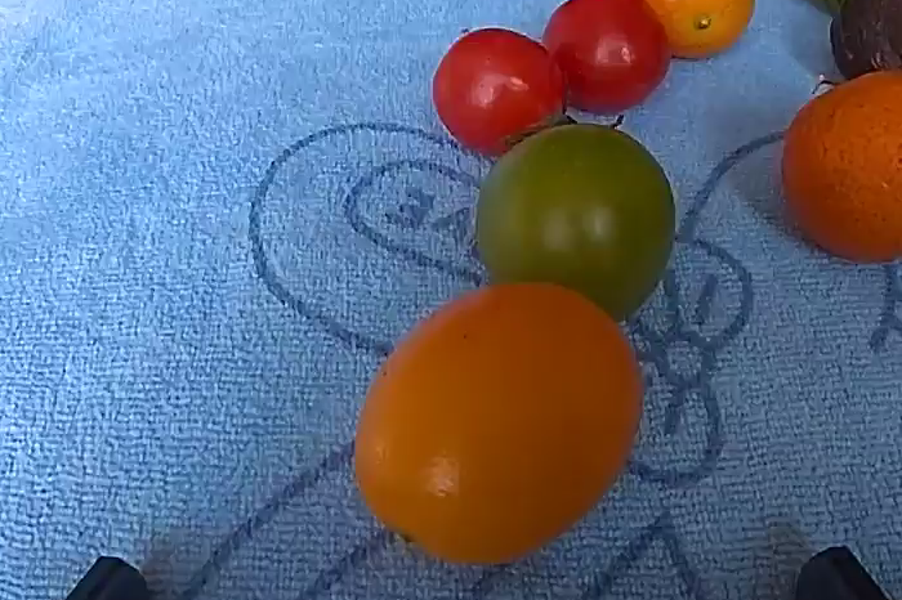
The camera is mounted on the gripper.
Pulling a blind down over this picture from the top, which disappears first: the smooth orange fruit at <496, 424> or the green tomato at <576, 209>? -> the green tomato
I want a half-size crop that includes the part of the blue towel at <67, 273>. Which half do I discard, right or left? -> right
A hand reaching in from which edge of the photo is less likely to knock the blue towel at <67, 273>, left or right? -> right
